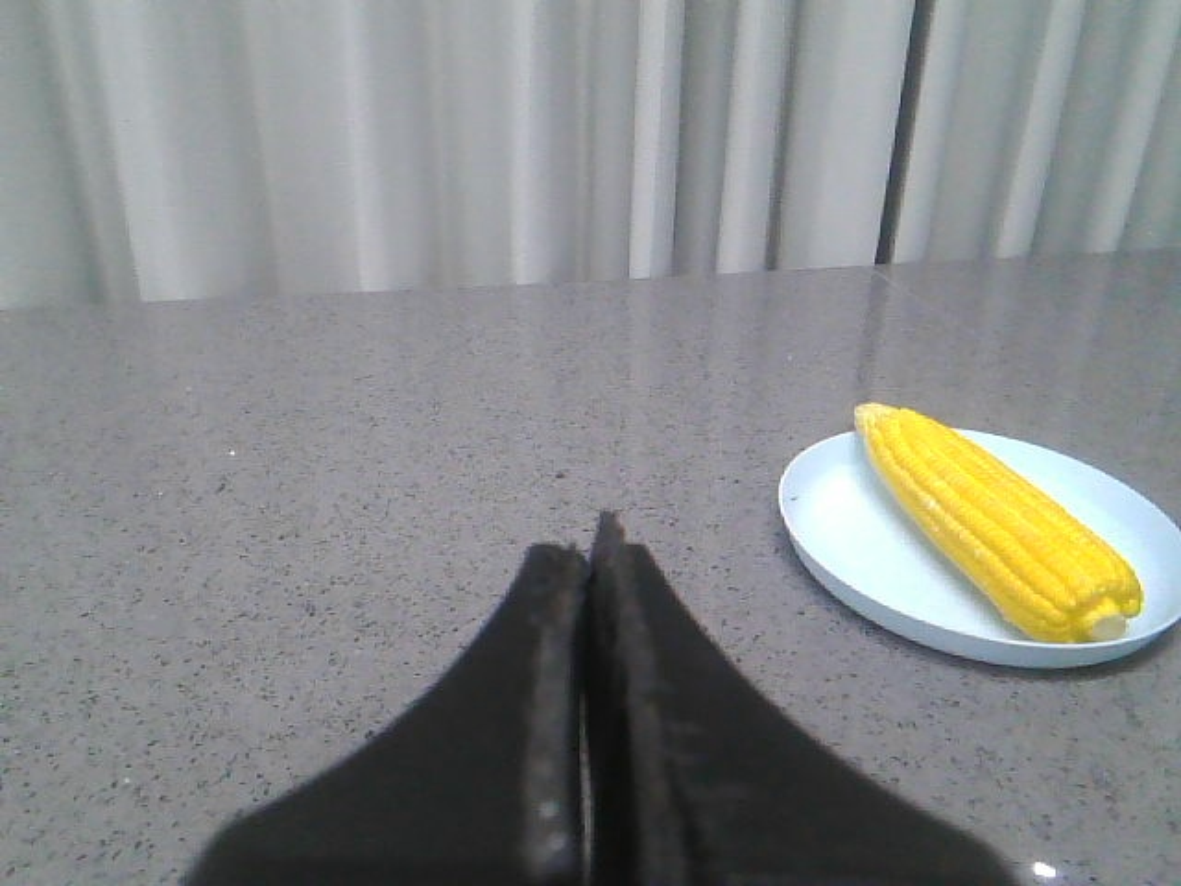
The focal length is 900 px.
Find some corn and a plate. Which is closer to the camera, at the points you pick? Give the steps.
Corn: at (1056, 580), depth ≈ 36.9 cm
Plate: at (855, 539), depth ≈ 44.3 cm
Compare the depths: 36.9 < 44.3
Closer: corn
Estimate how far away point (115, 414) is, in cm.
56.8
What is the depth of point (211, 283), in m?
0.758
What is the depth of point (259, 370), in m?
0.631
